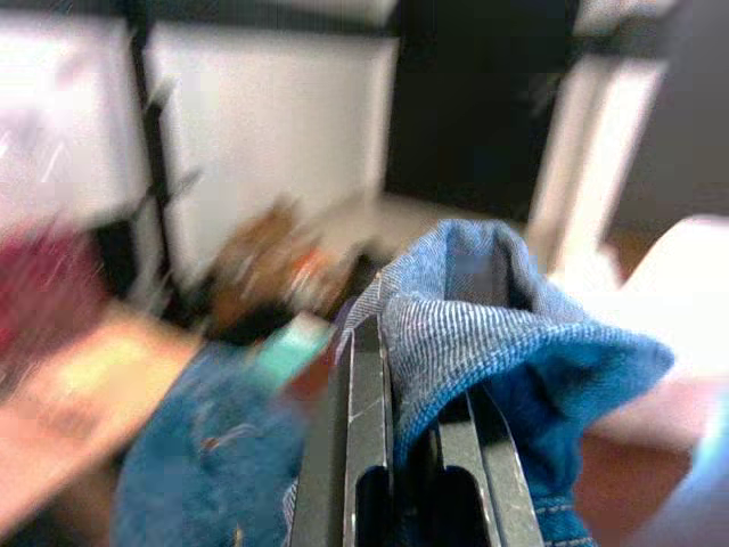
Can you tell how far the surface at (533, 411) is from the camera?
About 0.097 m.
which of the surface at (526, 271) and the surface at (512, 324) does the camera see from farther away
The surface at (526, 271).
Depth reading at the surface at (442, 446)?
About 0.068 m.
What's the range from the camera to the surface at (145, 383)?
About 0.578 m.
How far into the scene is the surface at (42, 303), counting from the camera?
About 0.552 m.
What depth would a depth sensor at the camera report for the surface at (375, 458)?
About 0.065 m.
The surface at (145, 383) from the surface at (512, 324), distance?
About 0.599 m.
